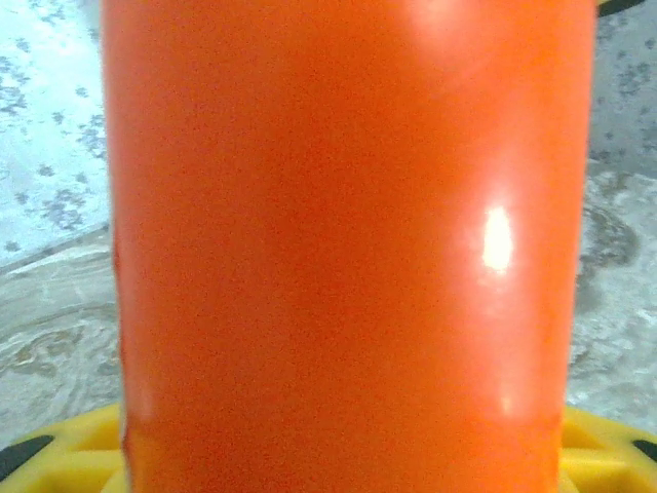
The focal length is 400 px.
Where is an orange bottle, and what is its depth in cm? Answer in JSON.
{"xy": [347, 179], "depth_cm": 4.3}
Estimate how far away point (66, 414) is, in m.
0.28
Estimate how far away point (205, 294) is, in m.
0.05
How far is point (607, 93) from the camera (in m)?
0.59
